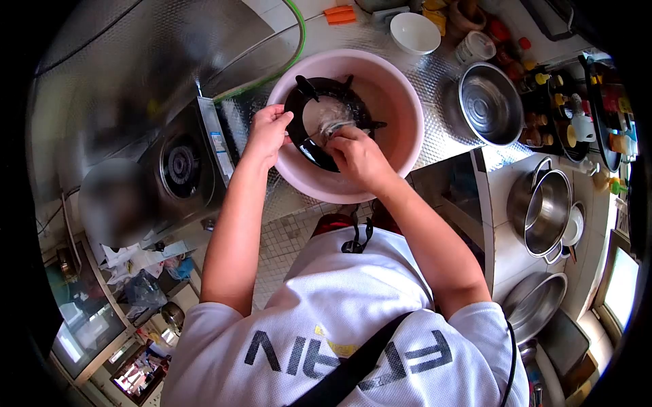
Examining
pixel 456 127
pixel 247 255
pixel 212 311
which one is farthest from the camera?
pixel 456 127

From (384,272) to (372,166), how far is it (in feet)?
0.537

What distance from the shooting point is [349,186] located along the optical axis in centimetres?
45.1

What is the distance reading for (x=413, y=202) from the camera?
0.310 m

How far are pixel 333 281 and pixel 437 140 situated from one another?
0.434 meters

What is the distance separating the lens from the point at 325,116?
0.450 meters

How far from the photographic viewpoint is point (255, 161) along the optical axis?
0.999 feet

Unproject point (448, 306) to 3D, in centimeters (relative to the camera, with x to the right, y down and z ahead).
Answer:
(19.2, 15.6, 26.1)

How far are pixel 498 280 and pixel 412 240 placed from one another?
0.569 meters

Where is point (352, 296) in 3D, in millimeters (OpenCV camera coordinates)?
(34, 115, 251)

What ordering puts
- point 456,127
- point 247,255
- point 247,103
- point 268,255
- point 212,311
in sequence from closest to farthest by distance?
1. point 212,311
2. point 247,255
3. point 456,127
4. point 247,103
5. point 268,255

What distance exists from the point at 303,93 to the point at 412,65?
0.313 metres

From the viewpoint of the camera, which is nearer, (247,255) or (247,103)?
(247,255)

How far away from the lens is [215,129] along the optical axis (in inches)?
19.80

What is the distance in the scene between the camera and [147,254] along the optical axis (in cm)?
86.3

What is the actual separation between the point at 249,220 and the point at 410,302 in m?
0.273

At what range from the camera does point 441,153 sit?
1.543 ft

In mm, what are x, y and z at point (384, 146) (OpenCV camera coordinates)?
(146, -153, 493)

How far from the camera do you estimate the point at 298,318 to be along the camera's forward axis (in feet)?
0.684

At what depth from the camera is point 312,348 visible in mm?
177

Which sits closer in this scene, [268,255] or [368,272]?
[368,272]

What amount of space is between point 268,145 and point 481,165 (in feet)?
1.858

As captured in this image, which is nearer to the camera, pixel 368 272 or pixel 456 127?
pixel 368 272
